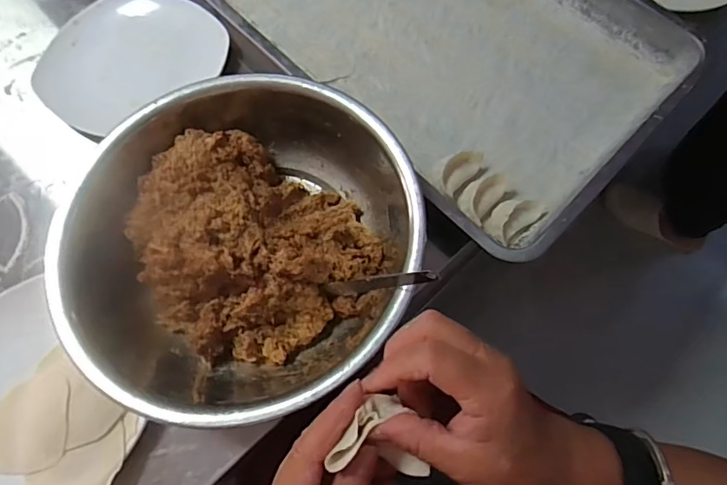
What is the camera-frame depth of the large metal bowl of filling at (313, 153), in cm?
41.7
